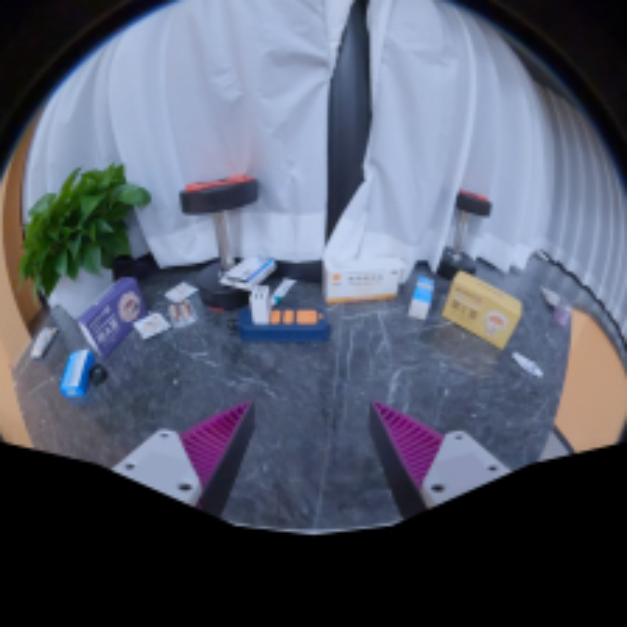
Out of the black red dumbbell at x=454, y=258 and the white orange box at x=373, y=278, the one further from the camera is the black red dumbbell.
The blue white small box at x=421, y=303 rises 1.7 in from the table.
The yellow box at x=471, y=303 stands 3.9 in high.
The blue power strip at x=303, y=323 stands 1.2 in high.
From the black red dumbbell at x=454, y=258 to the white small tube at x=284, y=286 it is 20.5 in.
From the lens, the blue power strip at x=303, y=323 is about 17.1 in away.
